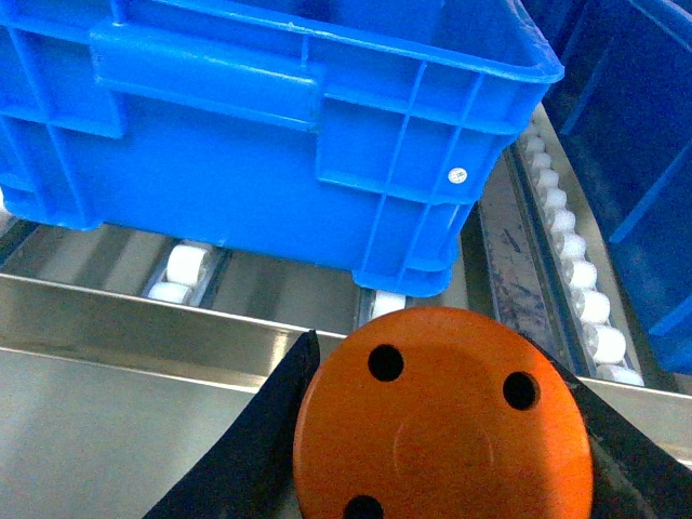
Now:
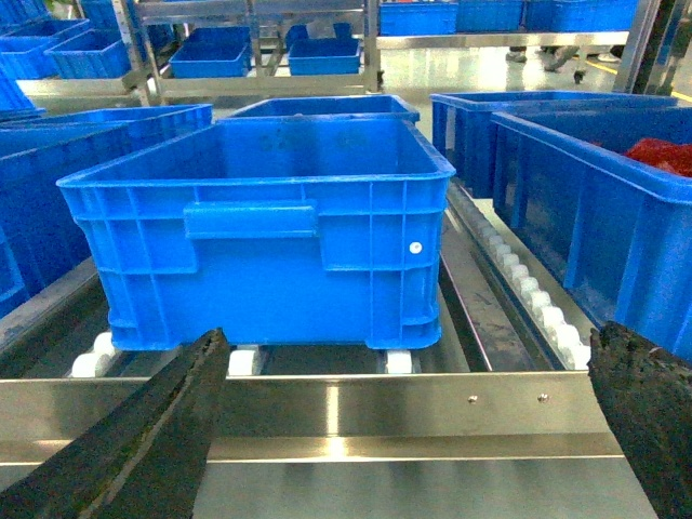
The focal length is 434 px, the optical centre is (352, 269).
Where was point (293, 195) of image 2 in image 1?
[288, 48]
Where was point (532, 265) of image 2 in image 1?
[570, 189]
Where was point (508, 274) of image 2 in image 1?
[540, 195]
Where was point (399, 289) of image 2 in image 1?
[416, 224]
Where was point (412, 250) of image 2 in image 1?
[452, 178]
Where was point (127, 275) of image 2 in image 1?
[8, 117]
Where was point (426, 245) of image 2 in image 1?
[474, 176]
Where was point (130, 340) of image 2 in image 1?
[28, 206]
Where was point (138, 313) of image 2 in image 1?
[37, 172]
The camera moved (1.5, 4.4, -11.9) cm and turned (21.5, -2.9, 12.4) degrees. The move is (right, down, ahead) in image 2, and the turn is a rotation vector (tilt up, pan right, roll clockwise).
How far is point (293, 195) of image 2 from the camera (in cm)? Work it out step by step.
Match in image 1: (288, 48)
Lens distortion: small
Corrected for the turn = (288, 48) rotated by (-21.5, 2.9, -12.4) degrees = (291, 241)
Shift in y = 241 − 195 = 46 px
Pixels from centre = 241 − 269 = -28 px
Depth = (focal length × move down − pixels from centre × move ahead) ÷ shift = (434 × 4.4 − (-28) × (-11.9)) ÷ 46 = (1909.6 − 333.2) ÷ 46 = 1576.4 ÷ 46 = 34.3 cm
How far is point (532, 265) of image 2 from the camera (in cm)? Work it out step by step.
Match in image 1: (570, 189)
Lens distortion: small
Corrected for the turn = (570, 189) rotated by (-21.5, 2.9, -12.4) degrees = (589, 304)
Shift in x = 589 − 532 = 57 px
Pixels from centre = 589 − 352 = 237 px
Depth = (focal length × move right − pixels from centre × move ahead) ÷ shift = (434 × 1.5 − 237 × (-11.9)) ÷ 57 = (651 − (-2820.3)) ÷ 57 = 3471.3 ÷ 57 = 60.9 cm
